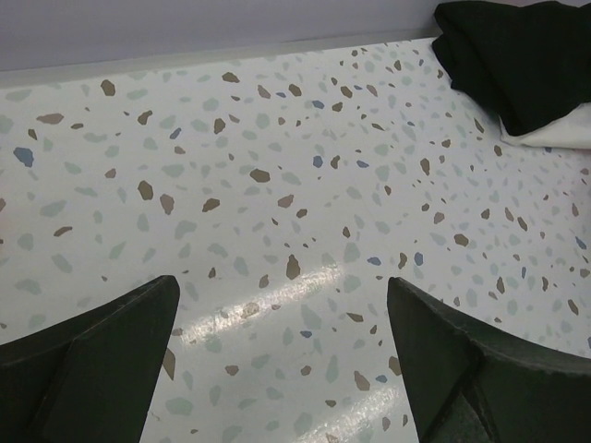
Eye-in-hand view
> depth from camera for the point at column 404, row 79
Use meters.
approximately 0.505 meters
> Tell me how far it is between the point at column 391, row 274 and the point at column 404, row 79. Use meters.
approximately 0.288 meters
> How far off is the point at column 181, row 72 from whoever took this picture? Use meters.
approximately 0.393 meters
> Please give distance of the point at column 181, row 72 from the point at column 140, row 210. Use meters.
approximately 0.169 meters
> The point at column 140, row 210: more than 0.2 meters from the lens or not? Write 1 for yes and 0 for no.
1
> Which is further into the scene, the point at column 391, row 274 or the point at column 354, row 80?
the point at column 354, row 80
> Out of the point at column 138, row 272 and the point at column 130, row 408, which one is the farther away?
the point at column 138, row 272
